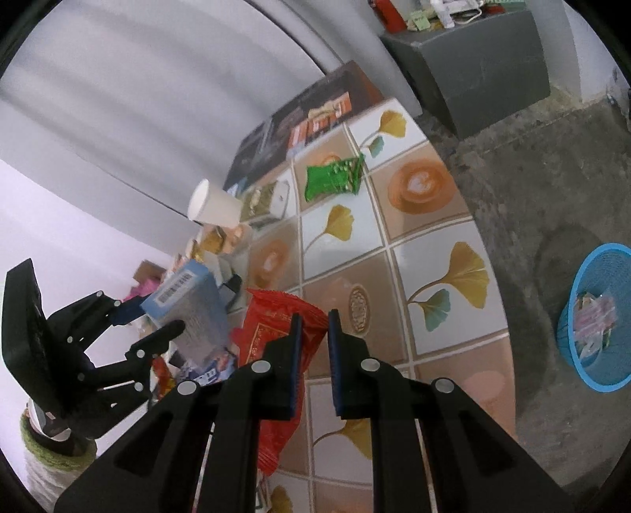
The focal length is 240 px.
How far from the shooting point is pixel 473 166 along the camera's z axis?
0.613m

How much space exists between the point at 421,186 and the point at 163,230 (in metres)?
1.345

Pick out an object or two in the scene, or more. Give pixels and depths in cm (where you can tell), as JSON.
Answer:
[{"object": "box", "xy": [189, 300], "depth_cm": 22.0}, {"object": "blue basket", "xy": [600, 316]}, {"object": "red snack packet", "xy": [276, 316], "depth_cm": 13.0}]

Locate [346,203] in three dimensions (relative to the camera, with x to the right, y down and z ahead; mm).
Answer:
(36, -63, 256)

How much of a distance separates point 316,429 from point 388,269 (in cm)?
14.9

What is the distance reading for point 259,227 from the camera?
1.176 feet

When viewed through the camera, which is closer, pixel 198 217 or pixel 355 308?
pixel 355 308

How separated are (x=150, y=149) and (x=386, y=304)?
1.184m

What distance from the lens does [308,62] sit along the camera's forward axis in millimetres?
645

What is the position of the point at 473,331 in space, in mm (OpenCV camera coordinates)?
(109, 48, 135)

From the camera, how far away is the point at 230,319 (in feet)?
1.038

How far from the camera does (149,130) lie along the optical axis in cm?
76.8

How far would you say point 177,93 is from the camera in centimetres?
66.4

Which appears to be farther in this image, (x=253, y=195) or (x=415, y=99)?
(x=415, y=99)

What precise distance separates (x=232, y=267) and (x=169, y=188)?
1.020 meters

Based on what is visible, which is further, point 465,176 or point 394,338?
point 465,176

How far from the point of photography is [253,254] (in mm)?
342

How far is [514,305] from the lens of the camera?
0.430 meters
